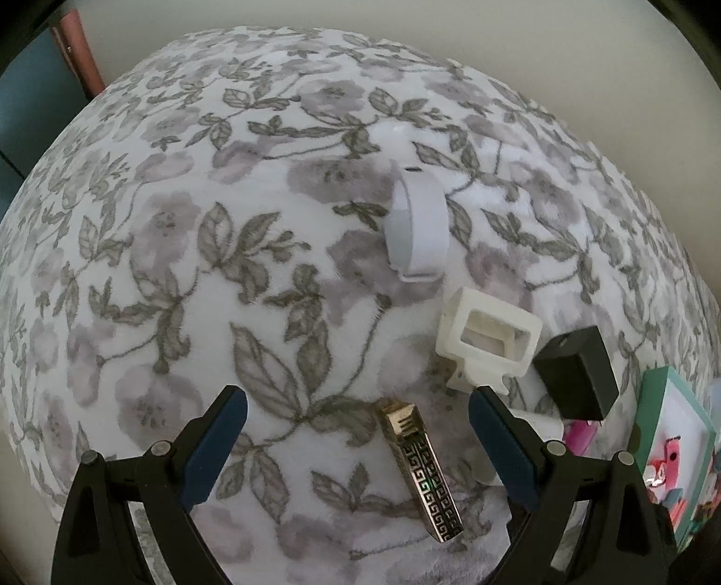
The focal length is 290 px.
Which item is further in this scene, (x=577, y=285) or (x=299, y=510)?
(x=577, y=285)

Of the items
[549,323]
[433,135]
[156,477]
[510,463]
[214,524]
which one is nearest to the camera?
[156,477]

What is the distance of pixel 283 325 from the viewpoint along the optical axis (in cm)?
14.9

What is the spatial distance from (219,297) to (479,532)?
0.211 meters

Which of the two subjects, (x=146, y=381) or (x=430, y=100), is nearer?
(x=146, y=381)

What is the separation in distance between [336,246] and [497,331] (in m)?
0.105

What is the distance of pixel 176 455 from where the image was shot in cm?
6.0

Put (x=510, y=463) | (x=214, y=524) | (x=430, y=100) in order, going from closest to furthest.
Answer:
(x=510, y=463) → (x=214, y=524) → (x=430, y=100)

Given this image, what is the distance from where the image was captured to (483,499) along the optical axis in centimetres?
12.2

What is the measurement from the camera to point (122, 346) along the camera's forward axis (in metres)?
0.135

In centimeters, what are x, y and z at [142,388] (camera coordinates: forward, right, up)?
(12.9, -13.2, -5.6)

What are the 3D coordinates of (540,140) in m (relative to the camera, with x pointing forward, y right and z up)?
(0.227, 0.190, 0.164)

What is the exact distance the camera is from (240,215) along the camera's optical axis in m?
0.168

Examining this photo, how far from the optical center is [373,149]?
0.196 m

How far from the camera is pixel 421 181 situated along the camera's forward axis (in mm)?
134

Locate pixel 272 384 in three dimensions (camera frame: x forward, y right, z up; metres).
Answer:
(0.138, -0.046, -0.048)

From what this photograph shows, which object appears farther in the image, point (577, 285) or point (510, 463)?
point (577, 285)

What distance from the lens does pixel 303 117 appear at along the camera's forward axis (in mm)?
208

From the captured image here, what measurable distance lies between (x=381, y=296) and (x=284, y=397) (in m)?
0.076

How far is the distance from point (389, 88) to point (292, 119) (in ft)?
0.342

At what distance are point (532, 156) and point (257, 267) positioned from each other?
25.6 cm

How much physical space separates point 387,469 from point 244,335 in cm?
10.5

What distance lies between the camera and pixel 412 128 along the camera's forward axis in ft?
0.683
